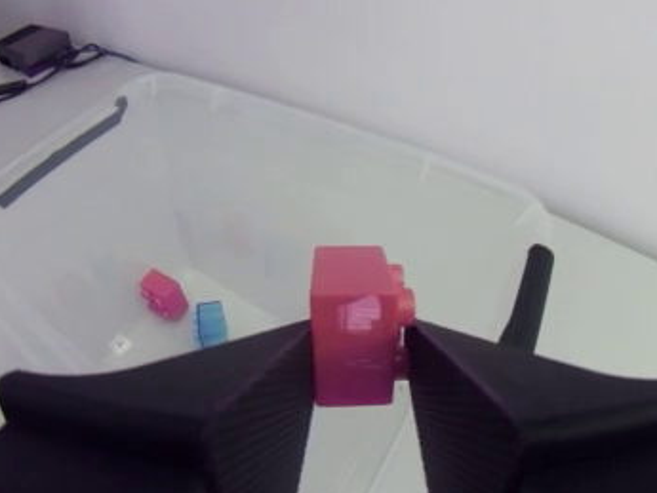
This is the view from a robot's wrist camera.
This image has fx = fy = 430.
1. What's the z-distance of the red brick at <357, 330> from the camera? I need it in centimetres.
10.0cm
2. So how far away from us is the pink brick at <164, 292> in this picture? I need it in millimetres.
326mm
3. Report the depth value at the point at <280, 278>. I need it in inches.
12.9in
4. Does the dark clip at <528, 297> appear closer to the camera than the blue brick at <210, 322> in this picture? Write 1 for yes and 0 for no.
1
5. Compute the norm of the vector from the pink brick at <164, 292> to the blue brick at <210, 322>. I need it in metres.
0.049m
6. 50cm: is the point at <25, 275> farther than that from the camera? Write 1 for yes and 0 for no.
0
